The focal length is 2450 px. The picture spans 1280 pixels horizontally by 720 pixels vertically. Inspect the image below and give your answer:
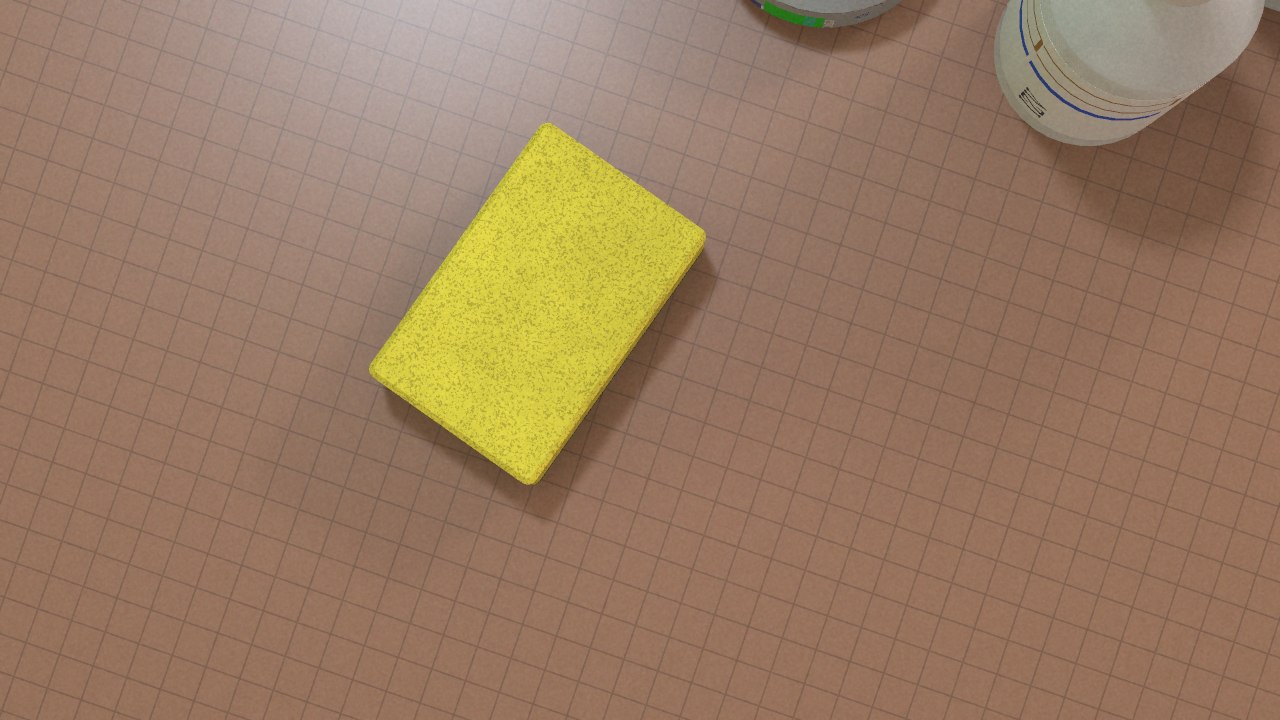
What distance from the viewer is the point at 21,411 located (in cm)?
86.9

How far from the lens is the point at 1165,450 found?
0.868 meters

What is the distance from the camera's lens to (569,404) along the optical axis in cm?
82.9

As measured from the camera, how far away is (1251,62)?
2.870ft

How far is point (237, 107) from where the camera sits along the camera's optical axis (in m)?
0.875

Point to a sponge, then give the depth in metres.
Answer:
(538,304), 0.831 metres

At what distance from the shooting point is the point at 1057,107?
824 millimetres

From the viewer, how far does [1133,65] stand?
74.6cm

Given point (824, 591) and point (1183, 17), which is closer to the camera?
point (1183, 17)

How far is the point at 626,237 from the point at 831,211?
0.084 metres

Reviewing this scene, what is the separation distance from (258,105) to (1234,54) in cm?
34.1

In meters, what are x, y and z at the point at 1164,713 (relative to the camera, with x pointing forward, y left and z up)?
(0.863, -0.184, -0.124)

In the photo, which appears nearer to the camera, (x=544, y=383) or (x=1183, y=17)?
(x=1183, y=17)

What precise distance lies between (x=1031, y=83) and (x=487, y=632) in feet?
0.878

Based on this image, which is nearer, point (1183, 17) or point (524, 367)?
point (1183, 17)

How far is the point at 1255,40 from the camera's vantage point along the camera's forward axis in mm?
875

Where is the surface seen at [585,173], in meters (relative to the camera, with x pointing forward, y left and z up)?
(0.834, 0.019, 0.063)

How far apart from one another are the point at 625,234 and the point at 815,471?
0.111m
